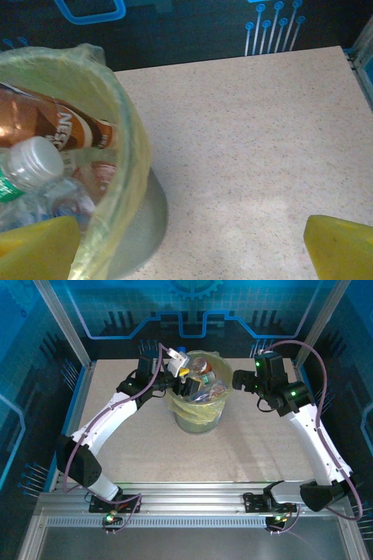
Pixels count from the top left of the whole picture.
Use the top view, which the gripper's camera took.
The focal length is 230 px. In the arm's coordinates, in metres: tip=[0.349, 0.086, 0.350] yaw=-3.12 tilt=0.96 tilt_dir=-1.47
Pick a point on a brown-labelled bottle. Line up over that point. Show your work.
Brown-labelled bottle: at (53, 125)
Where the gripper would land: (212, 256)
Offset right in the image ≈ -0.134 m
Offset up in the image ≈ 0.100 m
Image right, in the arm's axes = (cos(yaw), sin(yaw)) = (cos(-3.12), sin(-3.12)) = (-1.000, -0.022)
Image up, in the arm's axes = (-sin(yaw), cos(yaw)) = (0.022, -1.000)
Move = offset right × image right + offset up × image up = -0.134 × (-1.000, -0.022) + 0.100 × (0.022, -1.000) = (0.136, -0.097) m
New position = tip + move = (0.349, 0.086) + (0.136, -0.097) = (0.485, -0.011) m
Distance to move = √(0.136² + (-0.097)²) = 0.167 m
Lined up before the move (within 0.02 m)? 0.167 ≥ 0.02, so no
